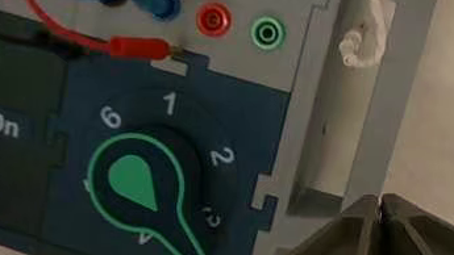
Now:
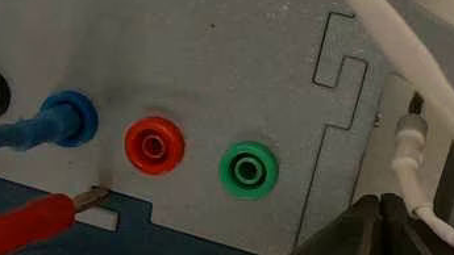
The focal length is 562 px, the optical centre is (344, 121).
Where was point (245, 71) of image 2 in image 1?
out of view
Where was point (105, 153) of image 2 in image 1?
[183, 26]
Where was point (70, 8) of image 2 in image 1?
out of view
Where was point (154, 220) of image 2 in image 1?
[210, 67]
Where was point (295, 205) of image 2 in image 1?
[294, 55]
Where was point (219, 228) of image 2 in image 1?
[248, 71]
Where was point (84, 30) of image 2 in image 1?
out of view
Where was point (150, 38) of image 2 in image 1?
out of view
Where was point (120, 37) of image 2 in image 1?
out of view
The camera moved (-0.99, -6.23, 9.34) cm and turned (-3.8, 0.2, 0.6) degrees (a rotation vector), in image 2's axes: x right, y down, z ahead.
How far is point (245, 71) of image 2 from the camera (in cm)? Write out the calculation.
Same point in image 1: out of view, so can't triangulate
Depth ≈ 12.7 cm
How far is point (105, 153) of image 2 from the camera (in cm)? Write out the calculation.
Same point in image 1: (183, 26)
Lens distortion: small
Corrected for the turn = (183, 26) rotated by (3.8, -0.2, -0.6) degrees = (177, -11)
Disparity in y = -11 - 153 = -164 px
Pixels from centre = -11 - 121 = -132 px
Depth = (focal length × move down - pixels from centre × move ahead) / disparity = (562 × (-6.23) - (-132) × 9.34) / (-164) = (-3501.26 - (-1232.88)) / (-164) = -2268.38 / (-164) = 13.8 cm
